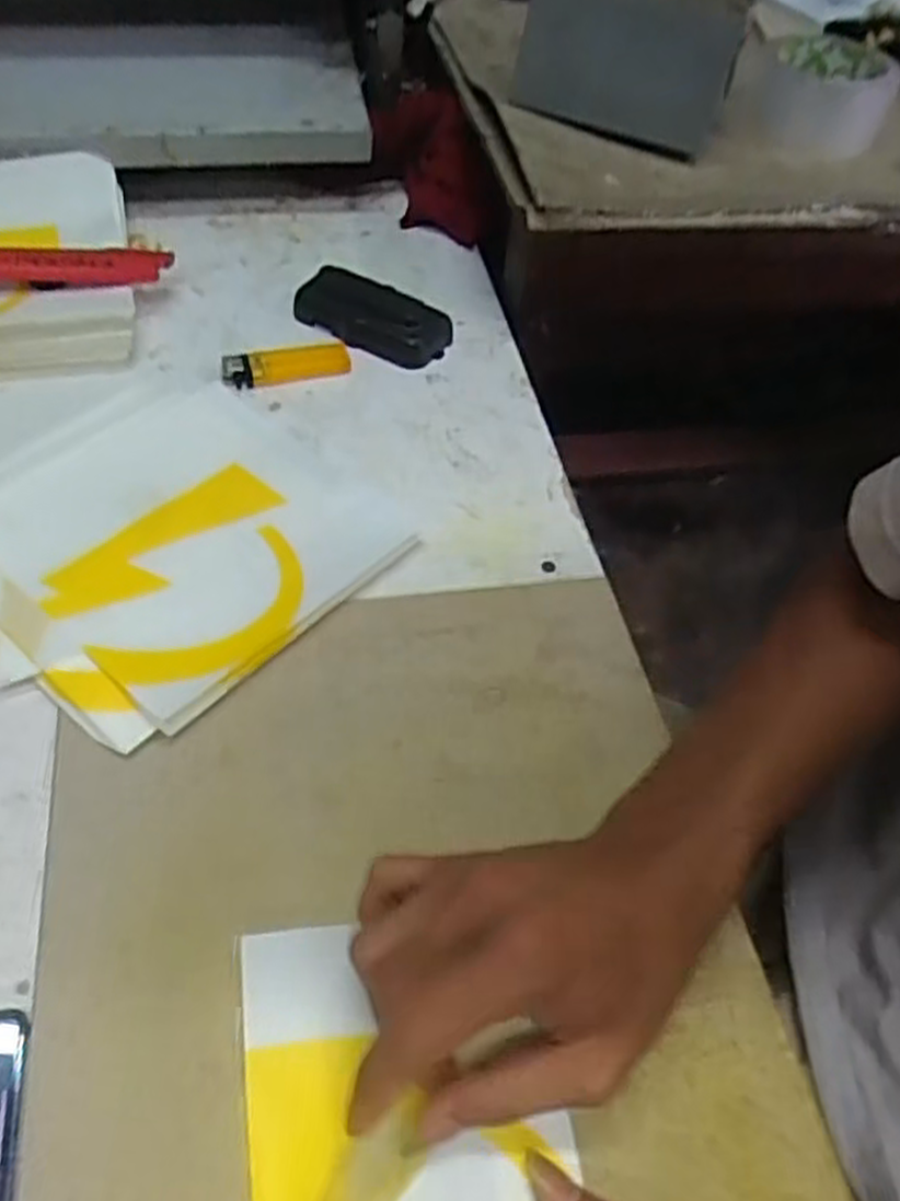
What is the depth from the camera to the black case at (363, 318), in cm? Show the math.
Edge pixels: (299, 288), (448, 348)
Physical size parallel to the image plane ≈ 10.7 cm
Size in pixels = sqrt((448 - 299)^2 + (348 - 288)^2) = 161 px
Focal length ≈ 880 px
Depth = focal length * physical size / size in pixels = 880 * 10.7 / 161 = 58.5 cm
